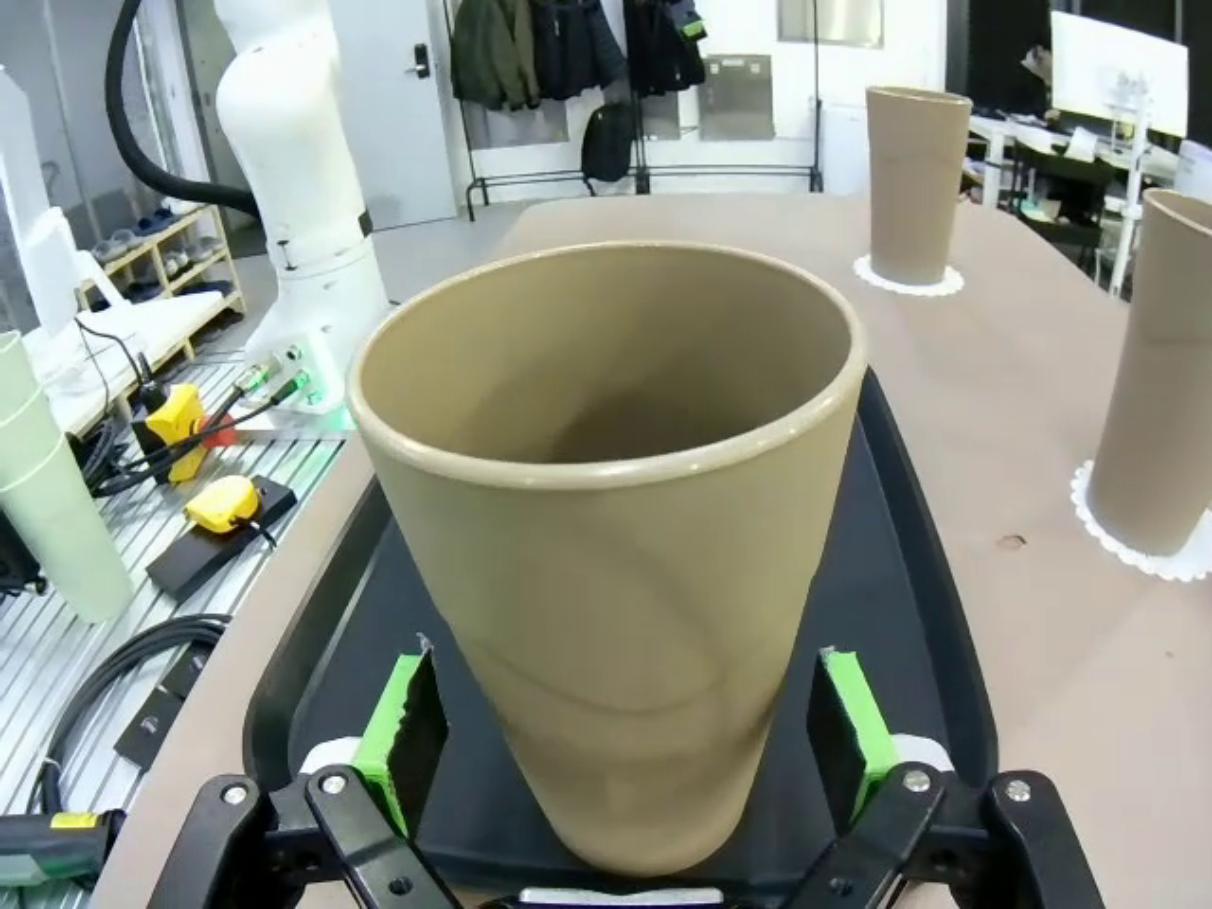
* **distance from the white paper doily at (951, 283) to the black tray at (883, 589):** 366 mm.
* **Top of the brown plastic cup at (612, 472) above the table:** 161 mm.
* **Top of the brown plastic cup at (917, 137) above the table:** 152 mm.
